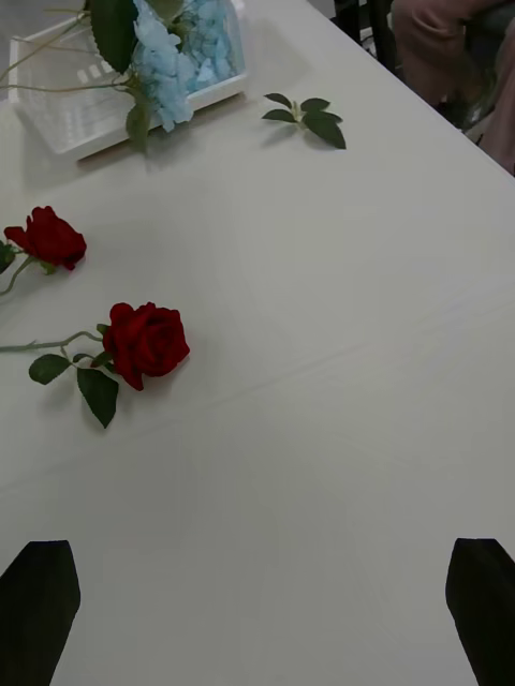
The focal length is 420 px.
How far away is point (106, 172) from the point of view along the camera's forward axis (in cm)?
66.9

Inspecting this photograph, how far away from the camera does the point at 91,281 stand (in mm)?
543

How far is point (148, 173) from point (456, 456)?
0.566 metres

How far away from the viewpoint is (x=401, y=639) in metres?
0.286

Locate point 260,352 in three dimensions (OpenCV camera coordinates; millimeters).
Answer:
(8, 8, 431)

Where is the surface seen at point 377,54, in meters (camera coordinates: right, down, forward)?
(0.319, -0.744, 1.067)

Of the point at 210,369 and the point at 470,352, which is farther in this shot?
the point at 210,369

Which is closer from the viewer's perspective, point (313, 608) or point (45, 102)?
point (313, 608)

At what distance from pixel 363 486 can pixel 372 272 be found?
22.4 cm

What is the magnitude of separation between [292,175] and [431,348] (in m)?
0.309

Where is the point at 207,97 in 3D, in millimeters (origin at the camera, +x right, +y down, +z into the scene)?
(-70, -387, 654)

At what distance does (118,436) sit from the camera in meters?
0.417

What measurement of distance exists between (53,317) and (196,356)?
212 millimetres

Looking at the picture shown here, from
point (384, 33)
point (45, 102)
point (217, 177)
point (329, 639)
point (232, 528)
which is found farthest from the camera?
point (384, 33)

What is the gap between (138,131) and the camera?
64.7 centimetres

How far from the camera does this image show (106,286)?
1.745 feet

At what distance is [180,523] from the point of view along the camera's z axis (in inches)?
14.18

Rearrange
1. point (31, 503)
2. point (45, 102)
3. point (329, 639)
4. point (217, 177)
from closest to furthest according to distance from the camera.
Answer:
point (329, 639), point (31, 503), point (217, 177), point (45, 102)

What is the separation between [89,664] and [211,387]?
0.796 feet

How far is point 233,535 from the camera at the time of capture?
34.5 centimetres

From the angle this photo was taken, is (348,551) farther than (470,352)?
No

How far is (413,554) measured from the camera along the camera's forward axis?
310 millimetres

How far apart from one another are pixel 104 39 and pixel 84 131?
213 millimetres
